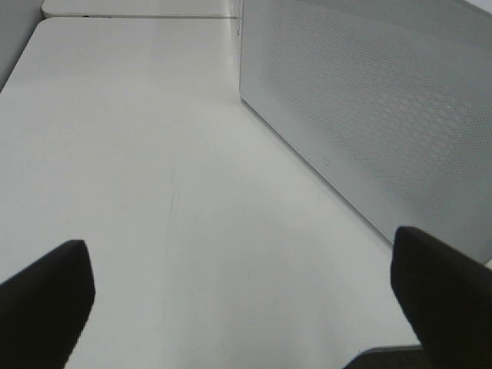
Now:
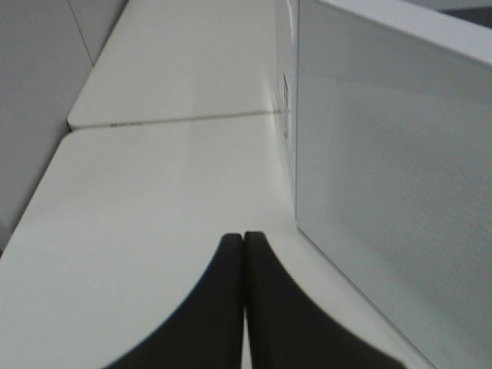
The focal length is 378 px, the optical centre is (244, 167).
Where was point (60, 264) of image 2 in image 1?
[47, 116]
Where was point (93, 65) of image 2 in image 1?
out of view
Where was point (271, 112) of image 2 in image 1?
[228, 17]
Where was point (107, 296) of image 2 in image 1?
[89, 138]
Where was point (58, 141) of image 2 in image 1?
[34, 26]
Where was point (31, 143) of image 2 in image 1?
[13, 21]
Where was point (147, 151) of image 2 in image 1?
[118, 39]
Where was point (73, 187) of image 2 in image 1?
[52, 62]
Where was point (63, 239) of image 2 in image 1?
[48, 99]
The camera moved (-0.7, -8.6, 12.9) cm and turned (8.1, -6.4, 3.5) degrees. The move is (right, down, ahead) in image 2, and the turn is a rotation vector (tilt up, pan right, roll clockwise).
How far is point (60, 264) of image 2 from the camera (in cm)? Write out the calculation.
Same point in image 1: (47, 116)
Lens distortion: small
Corrected for the turn = (47, 116) rotated by (-8.1, 6.4, -3.5) degrees = (98, 181)
Shift in y = 181 - 264 = -83 px
Pixels from centre = 181 - 167 = 14 px
Depth = (focal length * move down - pixels from centre * move ahead) / shift = (378 * (-8.6) - 14 * 12.9) / (-83) = (-3250.8 - 180.6) / (-83) = -3431.4 / (-83) = 41.3 cm
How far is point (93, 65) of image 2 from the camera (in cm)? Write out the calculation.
Same point in image 1: out of view, so can't triangulate
Estimated depth: about 77.0 cm
